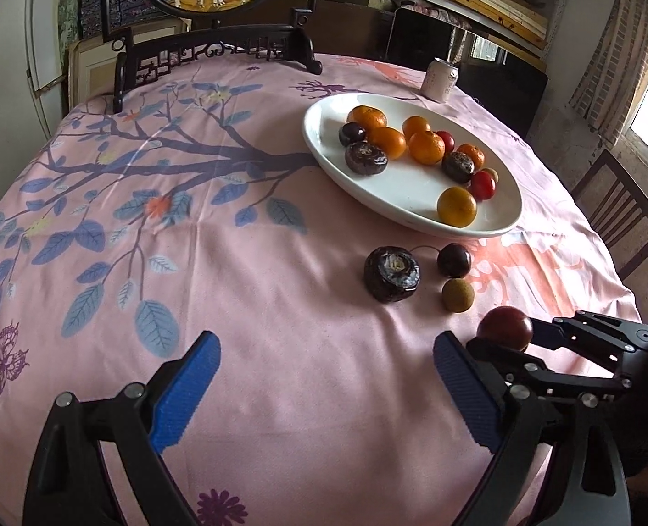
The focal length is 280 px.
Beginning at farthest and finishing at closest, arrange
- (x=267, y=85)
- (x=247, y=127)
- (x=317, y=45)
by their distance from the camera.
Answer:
(x=317, y=45)
(x=267, y=85)
(x=247, y=127)

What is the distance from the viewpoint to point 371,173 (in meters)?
0.247

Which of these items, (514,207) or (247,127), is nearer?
(514,207)

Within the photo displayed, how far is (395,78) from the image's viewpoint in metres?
0.529

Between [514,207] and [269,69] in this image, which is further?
[269,69]

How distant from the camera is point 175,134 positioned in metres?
0.271

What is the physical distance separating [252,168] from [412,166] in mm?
168

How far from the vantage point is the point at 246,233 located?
201 millimetres

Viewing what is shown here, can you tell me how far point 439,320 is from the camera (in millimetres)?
185

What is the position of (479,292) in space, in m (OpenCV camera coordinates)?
(0.128, 0.025, 0.208)

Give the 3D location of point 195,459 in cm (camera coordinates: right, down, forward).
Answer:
(-6.7, 10.3, 10.9)

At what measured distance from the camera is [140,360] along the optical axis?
0.133m

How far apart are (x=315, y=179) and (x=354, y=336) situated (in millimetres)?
147

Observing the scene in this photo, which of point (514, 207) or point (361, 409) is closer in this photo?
point (361, 409)

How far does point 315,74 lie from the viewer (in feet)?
1.500

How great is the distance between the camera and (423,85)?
475mm

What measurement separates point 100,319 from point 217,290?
87 millimetres

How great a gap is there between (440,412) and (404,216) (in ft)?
0.446

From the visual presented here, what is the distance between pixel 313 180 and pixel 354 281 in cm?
10.8

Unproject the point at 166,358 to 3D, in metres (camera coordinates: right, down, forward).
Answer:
(-0.091, 0.056, 0.139)

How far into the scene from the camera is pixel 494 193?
0.864 ft

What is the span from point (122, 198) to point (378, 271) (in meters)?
0.228

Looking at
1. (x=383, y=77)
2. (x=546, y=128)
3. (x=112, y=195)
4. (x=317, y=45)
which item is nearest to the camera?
(x=112, y=195)
